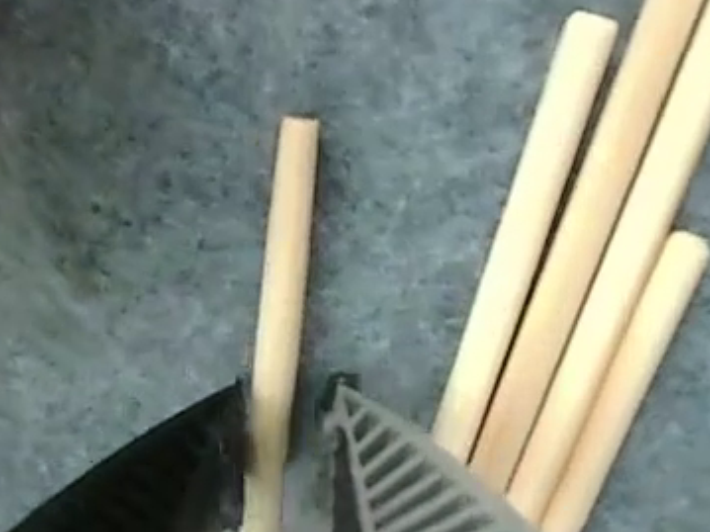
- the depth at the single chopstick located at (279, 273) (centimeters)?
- About 11.4 cm.
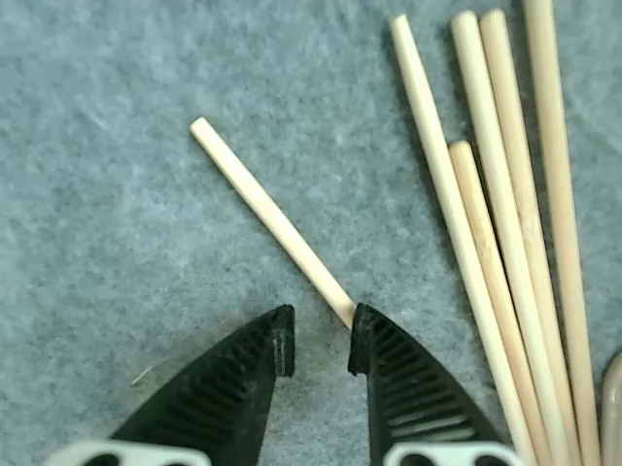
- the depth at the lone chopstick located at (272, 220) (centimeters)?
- About 11.8 cm.
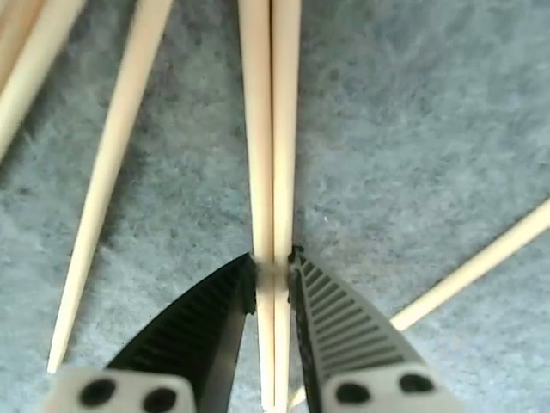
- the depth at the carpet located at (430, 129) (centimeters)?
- About 9.3 cm.
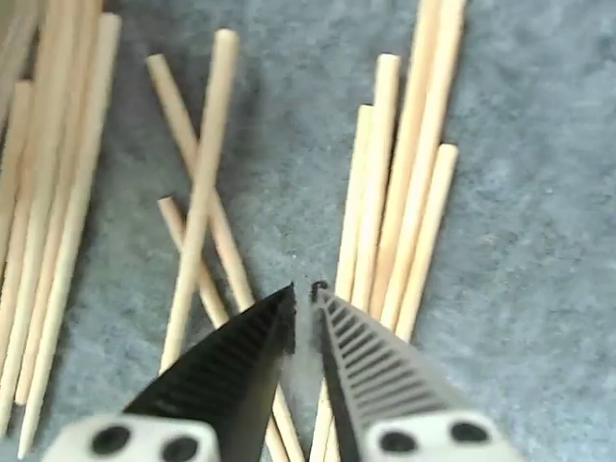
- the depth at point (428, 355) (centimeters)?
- About 15.6 cm.
